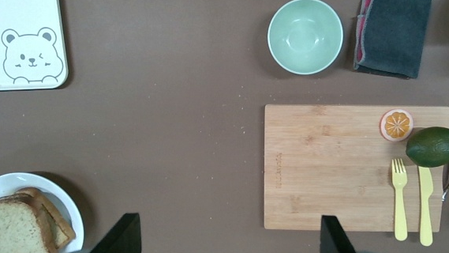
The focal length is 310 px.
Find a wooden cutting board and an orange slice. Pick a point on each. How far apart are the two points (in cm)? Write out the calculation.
Wooden cutting board: pixel (327, 155), depth ≈ 55.6 cm
Orange slice: pixel (396, 125), depth ≈ 53.8 cm
Difference in the image plane ≈ 13.0 cm
Depth difference = 55.6 - 53.8 = 1.8 cm
Distance = √(difference in the image plane² + depth difference²) = √(13.0² + 1.8²) = 13.1 cm
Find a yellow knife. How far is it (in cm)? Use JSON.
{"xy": [424, 172], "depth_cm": 54.9}
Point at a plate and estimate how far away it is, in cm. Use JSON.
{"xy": [10, 181], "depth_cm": 57.9}
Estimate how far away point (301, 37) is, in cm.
52.9
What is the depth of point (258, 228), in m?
0.599
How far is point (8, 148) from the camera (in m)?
0.599
